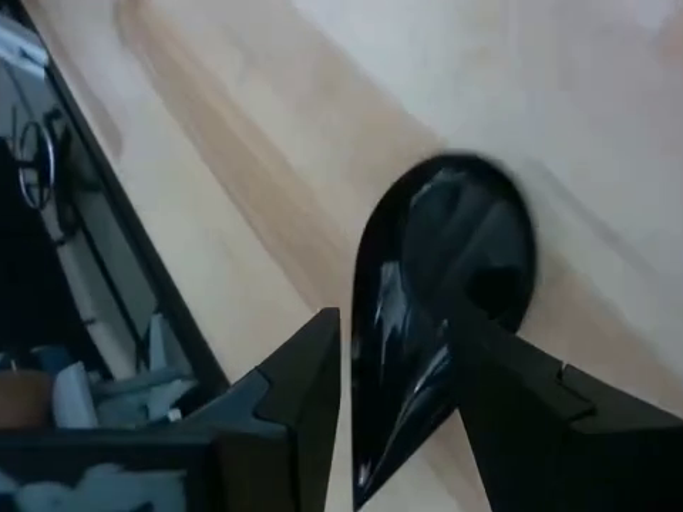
Input: What is the distance between the camera and pixel x=473, y=124?
Output: About 120 mm
Input: Distance from camera: which is greater, pixel x=532, y=383 or the teardrop plate near x=440, y=306?
Output: The teardrop plate near x=440, y=306
Input: Give me the depth of pixel x=369, y=20.
Output: About 139 mm
Input: Which lies at the greater depth: pixel x=491, y=51 or pixel x=263, y=135?
Output: Pixel x=263, y=135
